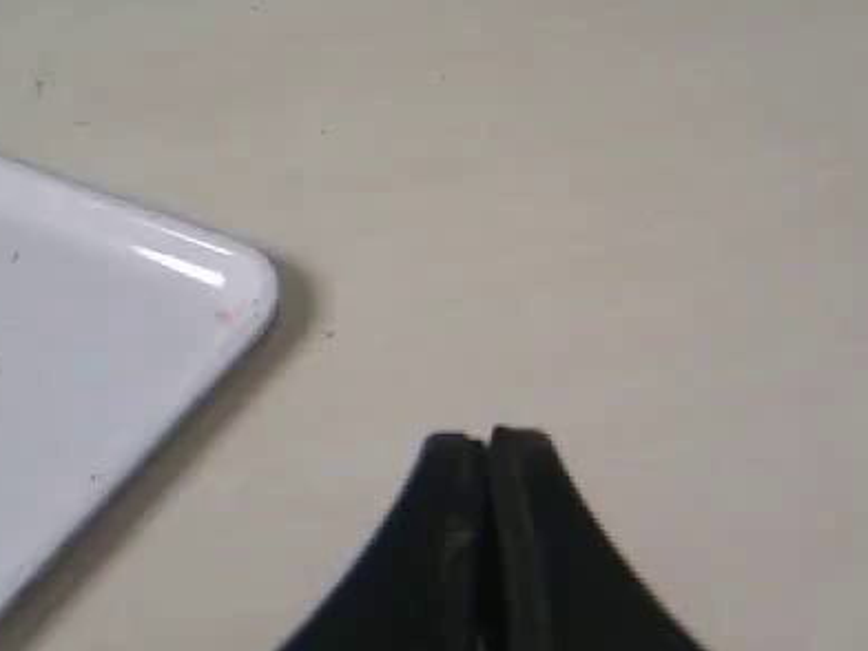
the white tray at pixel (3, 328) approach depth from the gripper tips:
22.8 centimetres
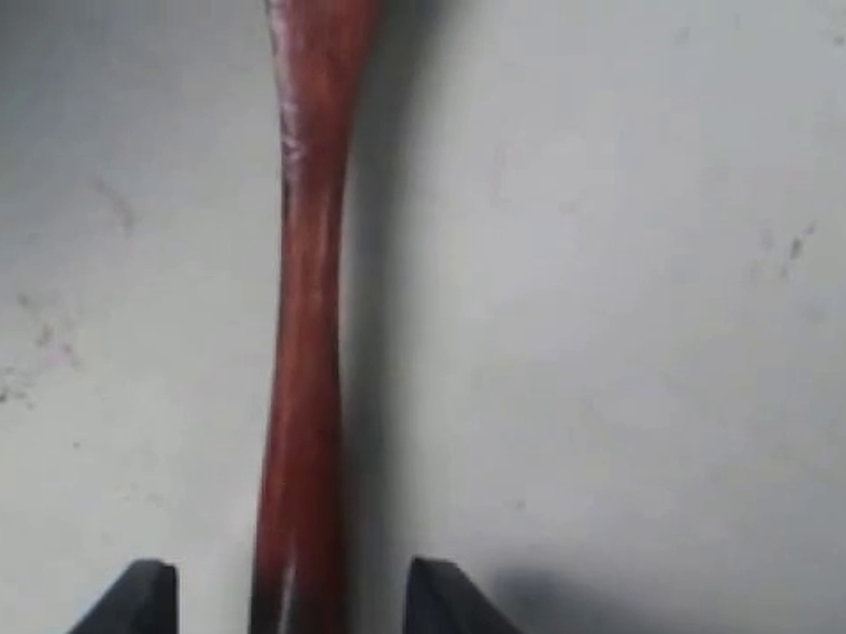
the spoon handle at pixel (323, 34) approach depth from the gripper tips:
1.8 centimetres
